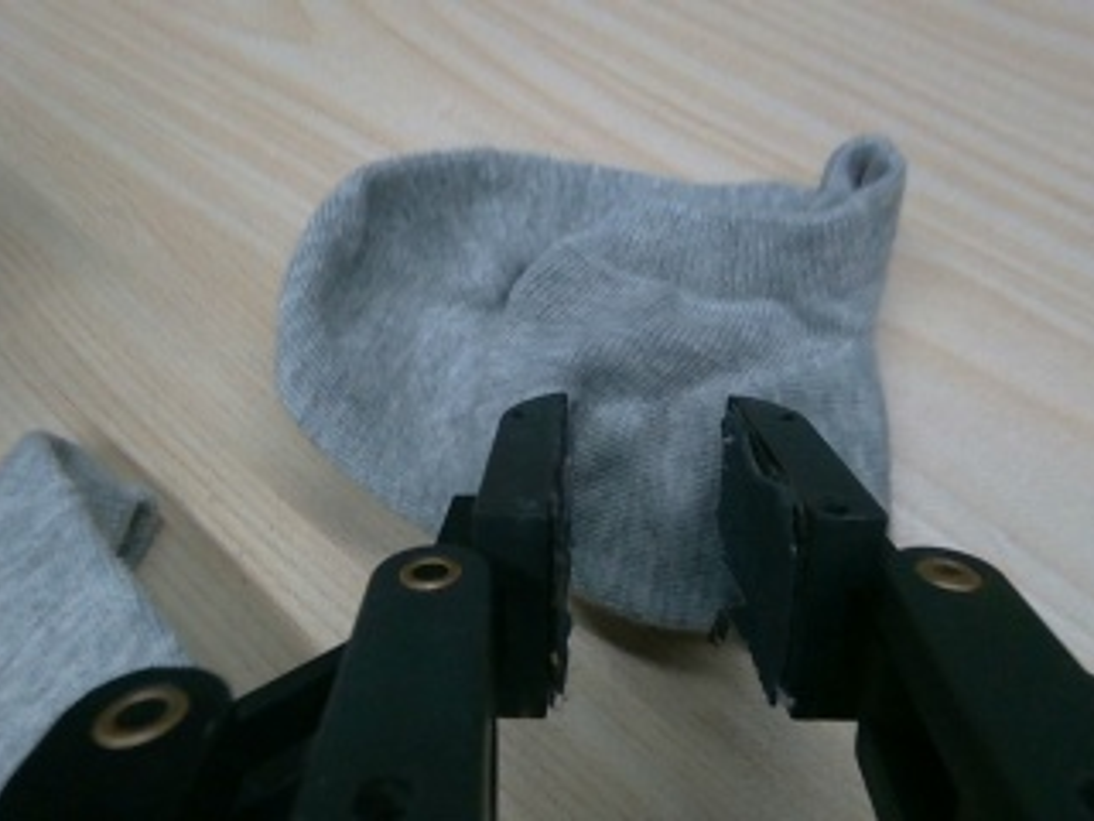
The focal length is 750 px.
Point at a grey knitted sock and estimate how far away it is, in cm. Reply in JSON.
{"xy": [507, 278], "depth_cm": 13.0}
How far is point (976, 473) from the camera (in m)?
0.12
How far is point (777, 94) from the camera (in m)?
0.16
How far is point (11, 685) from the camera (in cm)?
9.5
